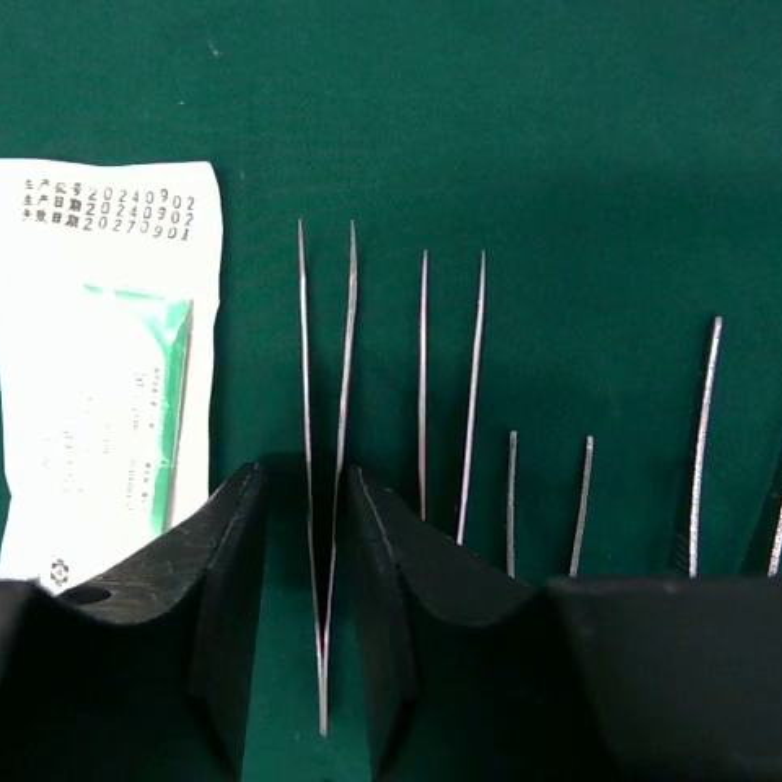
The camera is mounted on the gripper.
the green cloth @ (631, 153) distance (gripper tips): 9.9 cm.
forward distance from the gripper tips along the gripper's axis to the small white packet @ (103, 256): 3.8 cm.
the small white packet offset left or right of the fingertips: Left 4.5 cm.
